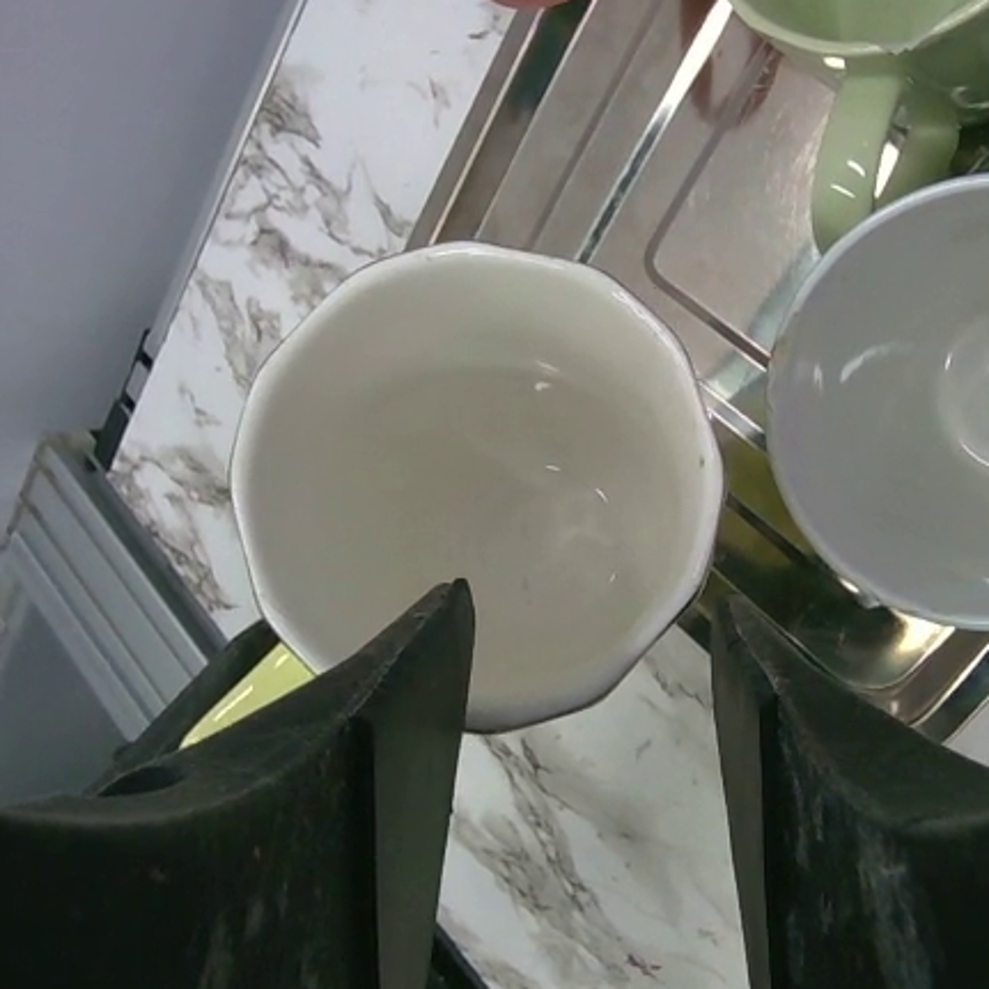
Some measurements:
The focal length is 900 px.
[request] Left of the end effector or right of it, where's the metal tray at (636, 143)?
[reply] Right
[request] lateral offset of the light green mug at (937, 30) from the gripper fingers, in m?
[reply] 0.07 m to the right
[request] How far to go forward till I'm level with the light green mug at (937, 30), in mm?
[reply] Approx. 96 mm
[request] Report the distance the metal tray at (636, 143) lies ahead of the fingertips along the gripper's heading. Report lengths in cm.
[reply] Approx. 21 cm
